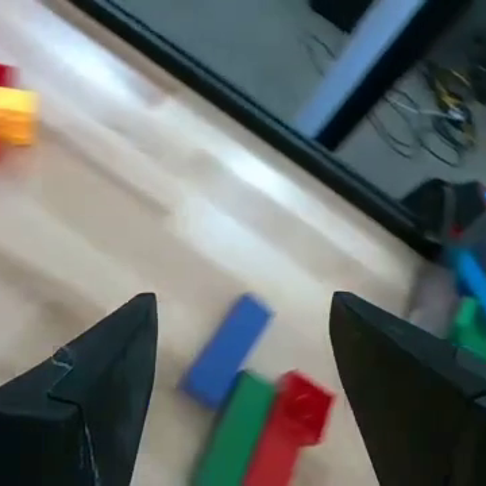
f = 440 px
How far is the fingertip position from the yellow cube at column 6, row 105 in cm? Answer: 24.8
